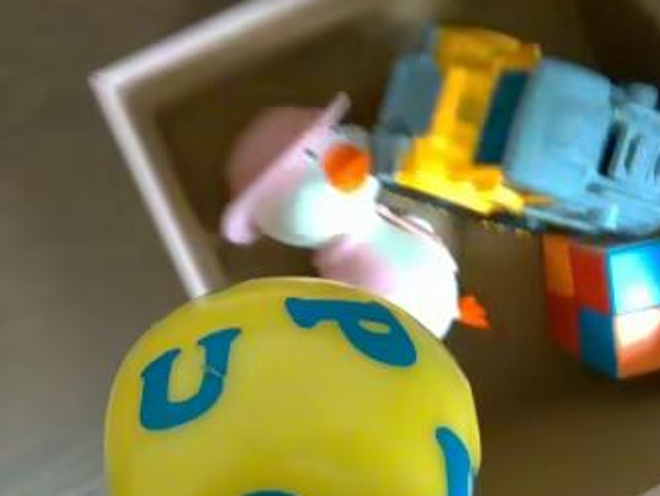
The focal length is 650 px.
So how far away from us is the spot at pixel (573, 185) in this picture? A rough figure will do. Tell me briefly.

It's 21 cm away.

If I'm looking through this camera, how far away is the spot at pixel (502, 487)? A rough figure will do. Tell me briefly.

It's 24 cm away.

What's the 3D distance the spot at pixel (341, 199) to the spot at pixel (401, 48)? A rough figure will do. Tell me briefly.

The distance is about 8 cm.

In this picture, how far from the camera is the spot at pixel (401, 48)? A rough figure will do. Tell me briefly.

Looks like 27 cm.

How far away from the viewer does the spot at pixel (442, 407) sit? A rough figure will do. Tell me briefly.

About 7 cm from the camera.

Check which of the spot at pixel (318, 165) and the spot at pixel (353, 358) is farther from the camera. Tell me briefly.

the spot at pixel (318, 165)

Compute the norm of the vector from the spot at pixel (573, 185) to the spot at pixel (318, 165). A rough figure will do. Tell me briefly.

About 8 cm apart.

